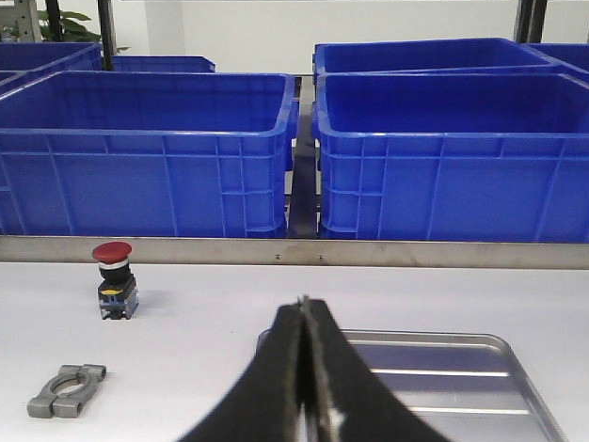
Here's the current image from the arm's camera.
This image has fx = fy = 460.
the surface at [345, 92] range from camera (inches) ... 31.7
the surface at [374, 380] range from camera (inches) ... 3.1
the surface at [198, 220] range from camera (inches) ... 23.7
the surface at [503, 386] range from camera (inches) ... 15.5
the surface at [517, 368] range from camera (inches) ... 16.1
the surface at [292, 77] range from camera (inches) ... 31.0
